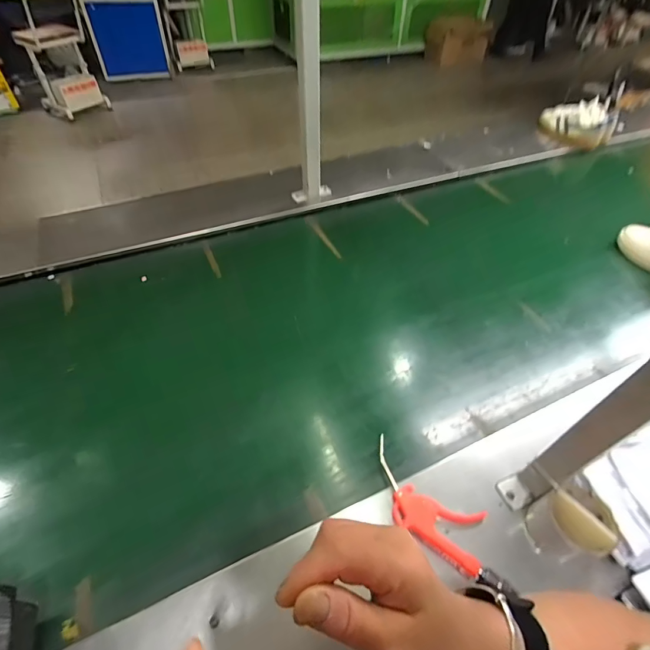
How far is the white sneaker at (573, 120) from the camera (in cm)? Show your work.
Edges: (539, 128), (618, 112)
True size across the view: about 30.7 cm
Size in the image = sqrt((618 - 539)^2 + (128 - 112)^2) = 81 px
Focal length: about 380 px
Depth = focal length * true size / size in the image = 380 * 30.7 / 81 = 144.0 cm
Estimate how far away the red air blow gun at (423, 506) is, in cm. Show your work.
Edges: (380, 434), (477, 578)
True size across the view: about 24.9 cm
Size in the image = sqrt((477 - 380)^2 + (578 - 434)^2) = 174 px
Depth = focal length * true size / size in the image = 380 * 24.9 / 174 = 54.4 cm
